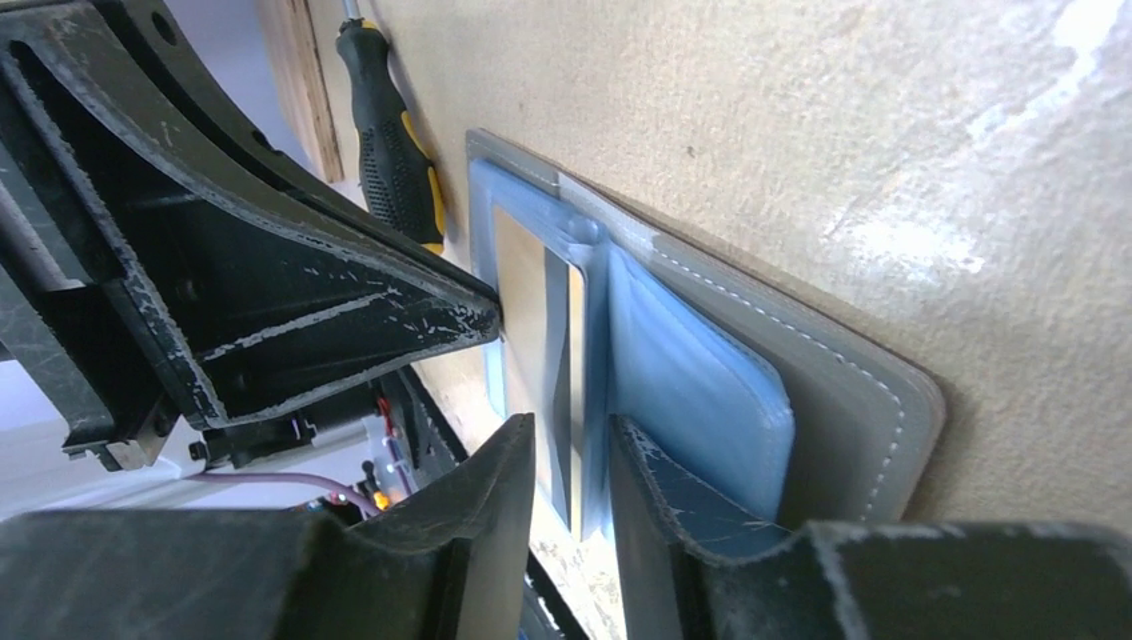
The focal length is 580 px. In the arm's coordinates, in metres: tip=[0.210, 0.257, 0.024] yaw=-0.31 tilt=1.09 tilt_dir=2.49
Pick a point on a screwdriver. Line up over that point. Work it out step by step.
Screwdriver: at (398, 172)
Spot straight below the gripper: (579, 427)
Error right in the picture ≈ -0.123 m
Error up in the picture ≈ 0.039 m
Picture right, in the arm's axes = (cos(yaw), sin(yaw)) = (cos(-0.31), sin(-0.31)) = (0.952, -0.305)
Picture up, in the arm's axes = (-sin(yaw), cos(yaw)) = (0.305, 0.952)
Move = error right × picture right + error up × picture up = -0.123 × (0.952, -0.305) + 0.039 × (0.305, 0.952) = (-0.105, 0.075) m
Target = tip + move = (0.210, 0.257) + (-0.105, 0.075) = (0.105, 0.332) m
Length of the move = √((-0.105)² + 0.075²) = 0.129 m
Lined up already (within 0.02 m)? 0.129 ≥ 0.02, so no
